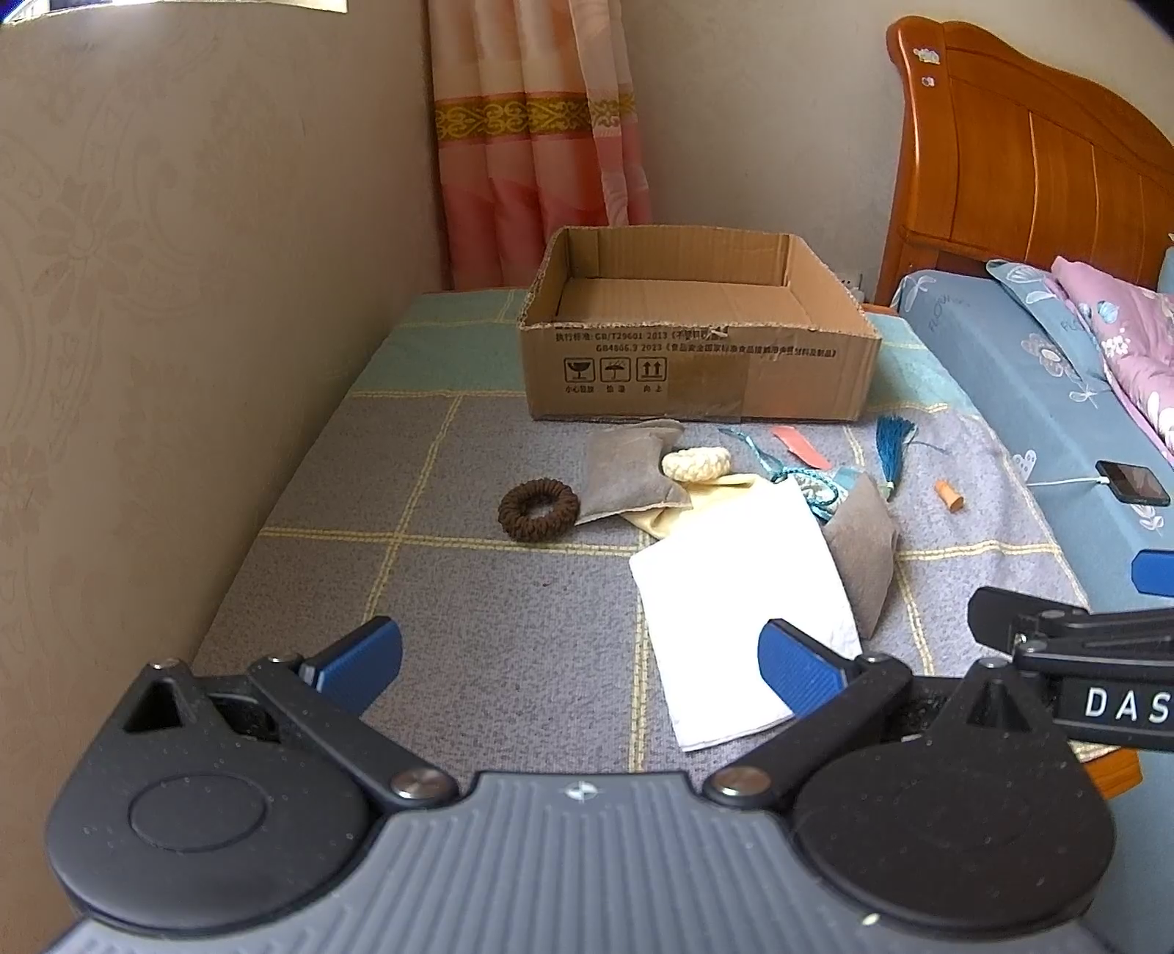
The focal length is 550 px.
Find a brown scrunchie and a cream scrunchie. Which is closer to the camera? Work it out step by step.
Brown scrunchie: pixel (538, 510), depth ≈ 33.0 cm
Cream scrunchie: pixel (695, 464), depth ≈ 30.0 cm
Depths: 30.0 < 33.0
Closer: cream scrunchie
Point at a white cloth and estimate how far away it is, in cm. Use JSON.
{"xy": [742, 602], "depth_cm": 24.5}
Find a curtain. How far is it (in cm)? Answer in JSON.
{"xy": [536, 139], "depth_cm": 67.4}
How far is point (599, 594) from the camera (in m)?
0.29
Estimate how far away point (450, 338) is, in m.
0.50
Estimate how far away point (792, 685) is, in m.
0.11
